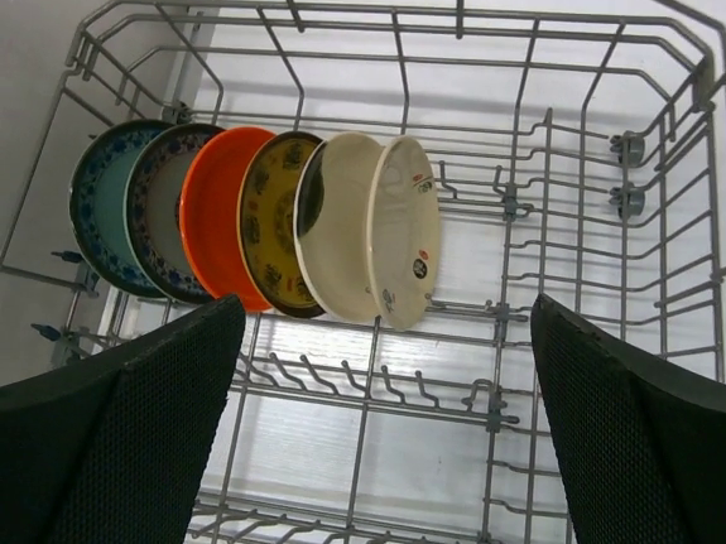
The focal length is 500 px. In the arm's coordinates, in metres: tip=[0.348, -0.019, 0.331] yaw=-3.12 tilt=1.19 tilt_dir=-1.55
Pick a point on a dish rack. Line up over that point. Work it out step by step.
Dish rack: pixel (374, 433)
Spot straight below the gripper: (403, 368)
Gap right in the image ~ -0.025 m
Gap up in the image ~ -0.056 m
Image right, in the arm's axes = (cos(yaw), sin(yaw)) = (cos(-3.12), sin(-3.12)) = (-1.000, -0.022)
Image up, in the arm's axes = (-sin(yaw), cos(yaw)) = (0.022, -1.000)
Move = gap right * image right + gap up * image up = -0.025 * (-1.000, -0.022) + (-0.056) * (0.022, -1.000) = (0.024, 0.057) m
Target = tip + move = (0.348, -0.019) + (0.024, 0.057) = (0.372, 0.038) m
Distance to move = sqrt(0.024**2 + 0.057**2) = 0.062 m
Lined up to begin with (within 0.02 m)? 0.062 >= 0.02, so no
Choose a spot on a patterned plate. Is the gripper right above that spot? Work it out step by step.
Patterned plate: pixel (160, 168)
Spot straight below the gripper: (403, 368)
Gap right in the image ~ -0.188 m
Gap up in the image ~ 0.142 m
Image right, in the arm's axes = (cos(yaw), sin(yaw)) = (cos(-3.12), sin(-3.12)) = (-1.000, -0.022)
Image up, in the arm's axes = (-sin(yaw), cos(yaw)) = (0.022, -1.000)
Move = gap right * image right + gap up * image up = -0.188 * (-1.000, -0.022) + 0.142 * (0.022, -1.000) = (0.191, -0.138) m
Target = tip + move = (0.348, -0.019) + (0.191, -0.138) = (0.539, -0.157) m
Distance to move = sqrt(0.191**2 + (-0.138)**2) = 0.236 m
Lined up (within 0.02 m)? 0.236 >= 0.02, so no
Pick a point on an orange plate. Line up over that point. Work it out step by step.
Orange plate: pixel (208, 200)
Spot straight below the gripper: (403, 368)
Gap right in the image ~ -0.146 m
Gap up in the image ~ 0.114 m
Image right, in the arm's axes = (cos(yaw), sin(yaw)) = (cos(-3.12), sin(-3.12)) = (-1.000, -0.022)
Image up, in the arm's axes = (-sin(yaw), cos(yaw)) = (0.022, -1.000)
Move = gap right * image right + gap up * image up = -0.146 * (-1.000, -0.022) + 0.114 * (0.022, -1.000) = (0.149, -0.111) m
Target = tip + move = (0.348, -0.019) + (0.149, -0.111) = (0.497, -0.130) m
Distance to move = sqrt(0.149**2 + (-0.111)**2) = 0.186 m
Lined up to begin with (within 0.02 m)? 0.186 >= 0.02, so no
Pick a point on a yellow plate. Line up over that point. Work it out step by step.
Yellow plate: pixel (275, 165)
Spot straight below the gripper: (403, 368)
Gap right in the image ~ -0.099 m
Gap up in the image ~ 0.145 m
Image right, in the arm's axes = (cos(yaw), sin(yaw)) = (cos(-3.12), sin(-3.12)) = (-1.000, -0.022)
Image up, in the arm's axes = (-sin(yaw), cos(yaw)) = (0.022, -1.000)
Move = gap right * image right + gap up * image up = -0.099 * (-1.000, -0.022) + 0.145 * (0.022, -1.000) = (0.102, -0.143) m
Target = tip + move = (0.348, -0.019) + (0.102, -0.143) = (0.450, -0.162) m
Distance to move = sqrt(0.102**2 + (-0.143)**2) = 0.176 m
Lined up to begin with (within 0.02 m)? 0.176 >= 0.02, so no
